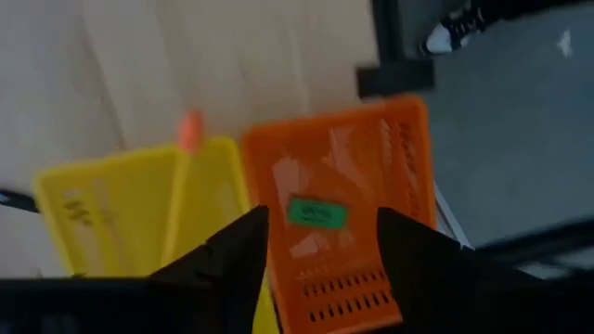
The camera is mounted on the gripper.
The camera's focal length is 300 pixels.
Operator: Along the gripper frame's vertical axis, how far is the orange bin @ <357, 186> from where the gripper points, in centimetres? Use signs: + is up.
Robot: -4.2
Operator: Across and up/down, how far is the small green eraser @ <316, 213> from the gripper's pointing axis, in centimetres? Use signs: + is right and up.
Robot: 0.4, -6.3
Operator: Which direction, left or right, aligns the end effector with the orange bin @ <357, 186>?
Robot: right
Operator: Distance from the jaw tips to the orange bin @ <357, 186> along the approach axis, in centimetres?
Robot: 13.3
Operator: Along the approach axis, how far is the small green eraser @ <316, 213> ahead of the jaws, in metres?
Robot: 0.122
